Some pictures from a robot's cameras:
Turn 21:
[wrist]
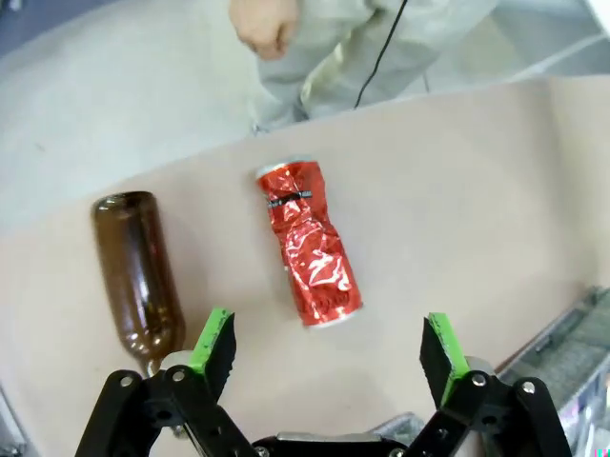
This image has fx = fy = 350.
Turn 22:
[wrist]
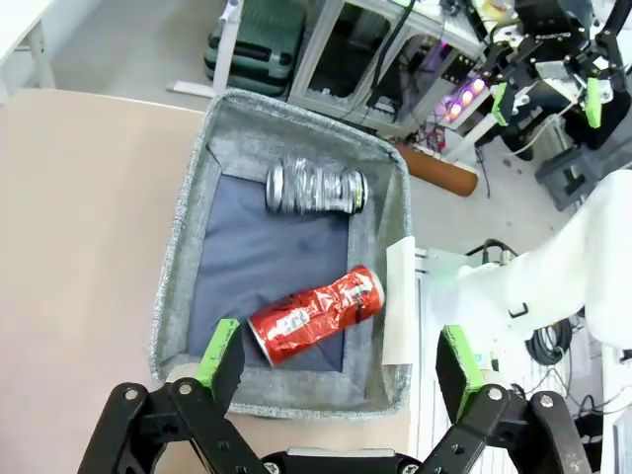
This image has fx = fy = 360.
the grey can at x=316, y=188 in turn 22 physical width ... 55 mm.
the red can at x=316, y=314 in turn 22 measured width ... 47 mm.
